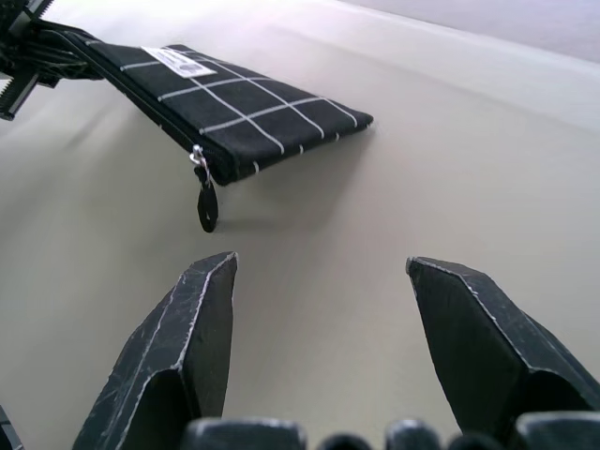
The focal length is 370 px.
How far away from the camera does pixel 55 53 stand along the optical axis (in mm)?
263

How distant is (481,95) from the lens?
0.231 metres

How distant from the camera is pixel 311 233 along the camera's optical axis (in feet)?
0.688

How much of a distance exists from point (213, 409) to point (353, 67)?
25.5 centimetres

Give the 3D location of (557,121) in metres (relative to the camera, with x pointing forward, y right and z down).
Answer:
(0.210, 0.150, -0.060)

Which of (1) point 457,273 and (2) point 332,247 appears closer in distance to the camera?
(1) point 457,273

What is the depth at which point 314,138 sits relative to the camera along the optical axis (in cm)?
19.6

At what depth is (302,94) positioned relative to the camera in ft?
0.802

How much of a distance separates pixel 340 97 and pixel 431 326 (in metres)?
0.201

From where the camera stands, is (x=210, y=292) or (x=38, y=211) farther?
(x=38, y=211)

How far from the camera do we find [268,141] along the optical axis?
7.09 inches

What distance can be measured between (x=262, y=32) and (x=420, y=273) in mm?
287

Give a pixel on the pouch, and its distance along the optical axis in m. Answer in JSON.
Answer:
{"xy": [235, 104], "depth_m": 0.205}

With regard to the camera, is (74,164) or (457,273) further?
(74,164)

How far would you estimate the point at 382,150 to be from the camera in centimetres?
22.6

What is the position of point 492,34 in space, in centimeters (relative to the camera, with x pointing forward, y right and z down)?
(25.1, 13.5, -13.1)

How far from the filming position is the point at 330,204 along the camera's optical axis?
0.217m
